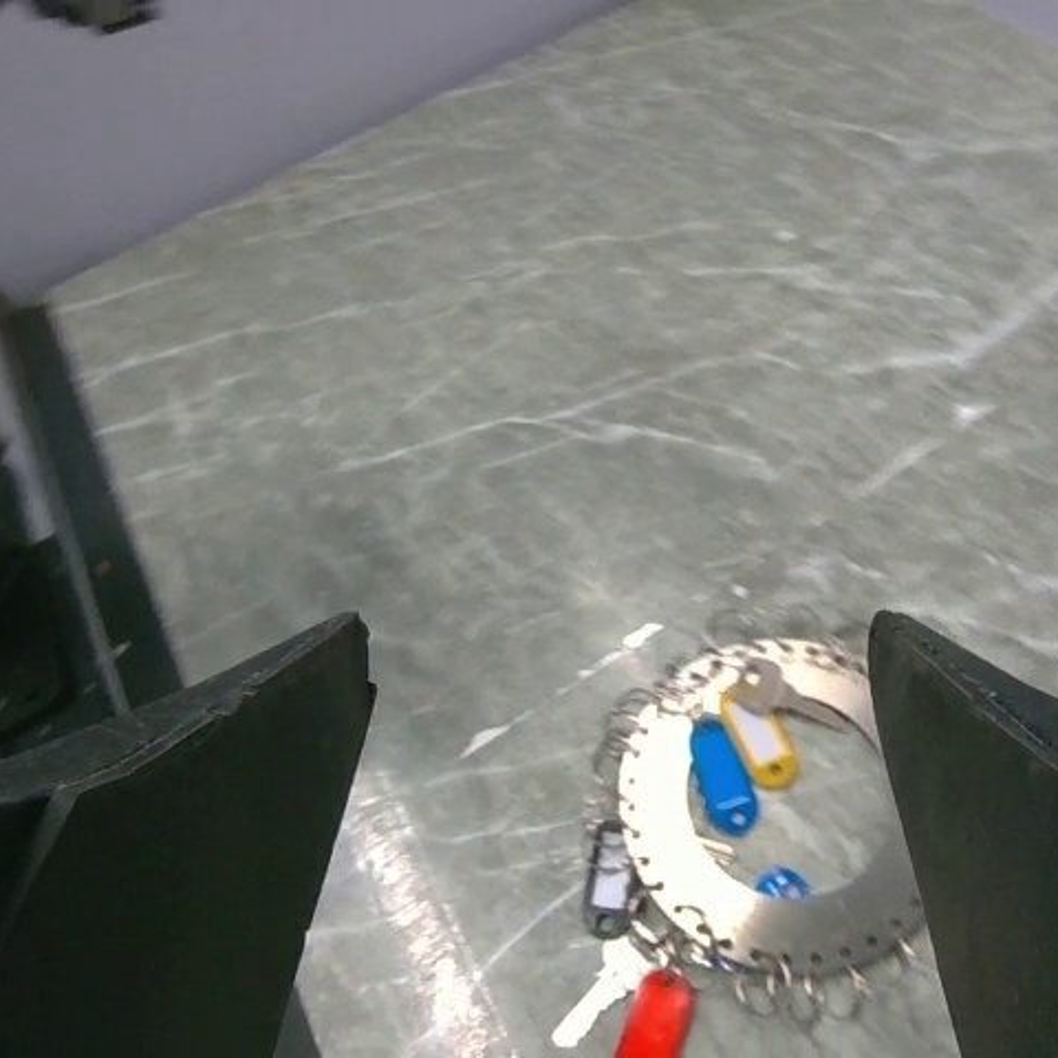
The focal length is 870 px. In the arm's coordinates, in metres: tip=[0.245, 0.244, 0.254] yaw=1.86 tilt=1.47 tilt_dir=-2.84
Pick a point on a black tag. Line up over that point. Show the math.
Black tag: pixel (605, 880)
Spot straight below the gripper: (720, 907)
Offset right in the picture: about -0.048 m
Offset up in the picture: about 0.012 m
Picture right, in the arm's axes = (cos(yaw), sin(yaw)) = (cos(1.86), sin(1.86)) = (-0.285, 0.958)
Picture up, in the arm's axes = (-sin(yaw), cos(yaw)) = (-0.958, -0.285)
Move = offset right * picture right + offset up * picture up = -0.048 * (-0.285, 0.958) + 0.012 * (-0.958, -0.285) = (0.002, -0.049) m
New position = tip + move = (0.245, 0.244) + (0.002, -0.049) = (0.247, 0.195) m
Length of the move = sqrt(0.002^2 + (-0.049)^2) = 0.049 m
Already lined up (within 0.02 m)? 0.049 >= 0.02, so no
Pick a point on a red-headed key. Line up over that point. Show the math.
Red-headed key: pixel (653, 1021)
Spot straight below the gripper: (720, 907)
Offset right in the picture: about -0.027 m
Offset up in the picture: about -0.040 m
Picture right, in the arm's axes = (cos(yaw), sin(yaw)) = (cos(1.86), sin(1.86)) = (-0.285, 0.958)
Picture up, in the arm's axes = (-sin(yaw), cos(yaw)) = (-0.958, -0.285)
Move = offset right * picture right + offset up * picture up = -0.027 * (-0.285, 0.958) + (-0.040) * (-0.958, -0.285) = (0.046, -0.014) m
New position = tip + move = (0.245, 0.244) + (0.046, -0.014) = (0.291, 0.230) m
Length of the move = sqrt(0.046^2 + (-0.014)^2) = 0.048 m
Already lined up (within 0.02 m)? 0.048 >= 0.02, so no
